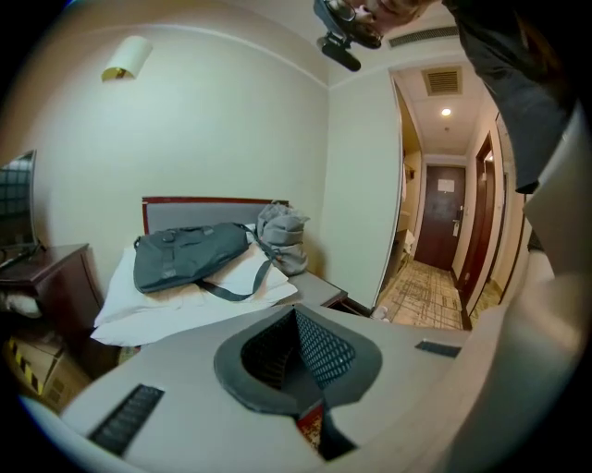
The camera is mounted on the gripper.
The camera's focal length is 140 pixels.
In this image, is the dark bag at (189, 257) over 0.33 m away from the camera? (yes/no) Yes.
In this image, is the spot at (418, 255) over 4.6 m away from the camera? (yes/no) No.
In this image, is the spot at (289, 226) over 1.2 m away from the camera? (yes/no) No.
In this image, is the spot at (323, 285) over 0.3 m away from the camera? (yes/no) Yes.
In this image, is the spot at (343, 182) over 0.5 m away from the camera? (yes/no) Yes.
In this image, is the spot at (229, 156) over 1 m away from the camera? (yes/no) No.
